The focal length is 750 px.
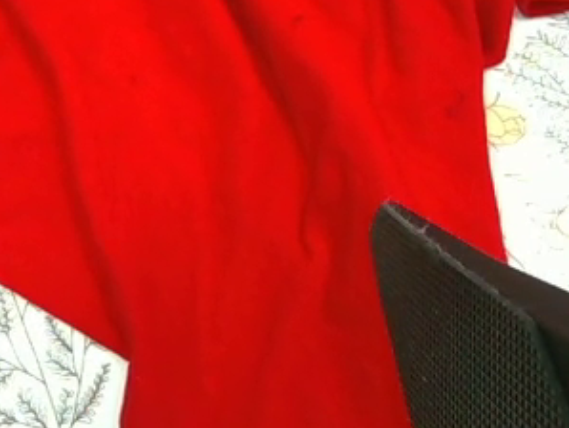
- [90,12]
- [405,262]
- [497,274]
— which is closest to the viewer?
[497,274]

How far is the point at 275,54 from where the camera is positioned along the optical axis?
307 millimetres

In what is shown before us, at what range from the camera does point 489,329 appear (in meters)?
0.103

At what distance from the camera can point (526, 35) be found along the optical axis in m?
0.308

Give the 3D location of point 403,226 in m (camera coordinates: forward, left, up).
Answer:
(0.139, -0.021, -0.002)

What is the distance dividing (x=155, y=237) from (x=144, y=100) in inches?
2.28

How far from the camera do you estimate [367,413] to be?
29.0 centimetres

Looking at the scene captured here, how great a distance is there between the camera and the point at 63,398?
0.296 meters

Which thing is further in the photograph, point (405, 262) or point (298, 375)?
point (298, 375)

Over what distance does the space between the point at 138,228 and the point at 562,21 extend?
0.187 meters

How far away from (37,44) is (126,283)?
4.40 inches

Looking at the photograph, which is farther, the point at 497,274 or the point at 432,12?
the point at 432,12

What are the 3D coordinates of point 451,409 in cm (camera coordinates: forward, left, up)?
(11.8, -2.4, -2.8)

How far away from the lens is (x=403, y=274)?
5.43 inches

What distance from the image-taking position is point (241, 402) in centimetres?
29.2

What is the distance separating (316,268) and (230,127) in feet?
0.215

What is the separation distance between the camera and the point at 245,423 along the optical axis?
291 mm

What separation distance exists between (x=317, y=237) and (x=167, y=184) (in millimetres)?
64

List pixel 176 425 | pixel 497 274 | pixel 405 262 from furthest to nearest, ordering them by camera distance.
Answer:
pixel 176 425 > pixel 405 262 > pixel 497 274

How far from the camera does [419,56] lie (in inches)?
11.91

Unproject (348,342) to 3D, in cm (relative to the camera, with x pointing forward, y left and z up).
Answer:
(29.3, -2.3, -4.7)

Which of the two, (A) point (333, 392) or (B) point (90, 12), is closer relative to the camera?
(A) point (333, 392)

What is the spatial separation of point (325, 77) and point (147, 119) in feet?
0.245
